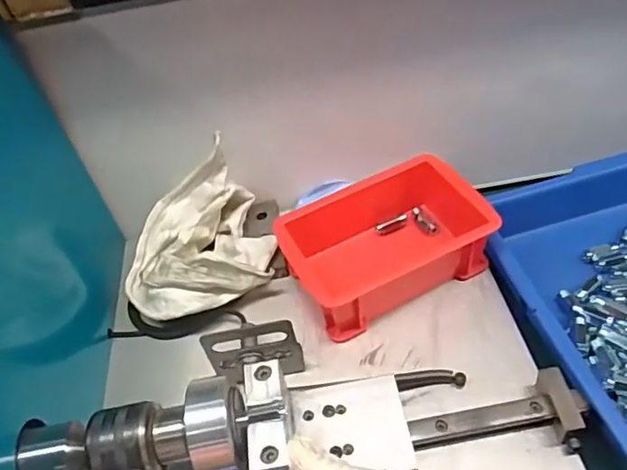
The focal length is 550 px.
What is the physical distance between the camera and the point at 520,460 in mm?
336

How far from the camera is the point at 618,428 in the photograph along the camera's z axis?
1.051 feet

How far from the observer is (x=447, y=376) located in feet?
1.225

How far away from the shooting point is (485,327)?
1.323 feet

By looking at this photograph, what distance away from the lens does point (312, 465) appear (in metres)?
0.272

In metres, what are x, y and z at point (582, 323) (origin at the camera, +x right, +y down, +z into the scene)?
(0.194, 0.063, 0.398)

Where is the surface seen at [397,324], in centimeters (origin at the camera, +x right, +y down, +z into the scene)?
(6.3, 6.7, 41.4)

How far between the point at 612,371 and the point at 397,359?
0.464 feet

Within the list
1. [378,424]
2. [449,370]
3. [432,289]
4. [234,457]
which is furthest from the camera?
[432,289]

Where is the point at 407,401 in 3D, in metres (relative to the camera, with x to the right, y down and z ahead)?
(0.063, 0.112, 0.372)

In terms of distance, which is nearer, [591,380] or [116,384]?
[591,380]

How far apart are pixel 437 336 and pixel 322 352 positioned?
85 mm

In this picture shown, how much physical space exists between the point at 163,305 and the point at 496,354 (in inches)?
9.63

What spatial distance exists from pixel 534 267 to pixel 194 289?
0.907 ft

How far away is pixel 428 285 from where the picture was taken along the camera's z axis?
43.0cm

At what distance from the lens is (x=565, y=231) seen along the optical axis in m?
0.478

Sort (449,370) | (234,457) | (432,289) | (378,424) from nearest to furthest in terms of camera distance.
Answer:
(234,457), (378,424), (449,370), (432,289)

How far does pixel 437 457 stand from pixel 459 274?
0.145 m

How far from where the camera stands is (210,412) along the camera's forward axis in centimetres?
28.4

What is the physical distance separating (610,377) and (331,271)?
0.652 ft

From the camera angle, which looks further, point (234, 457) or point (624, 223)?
point (624, 223)

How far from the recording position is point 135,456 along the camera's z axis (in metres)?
0.286
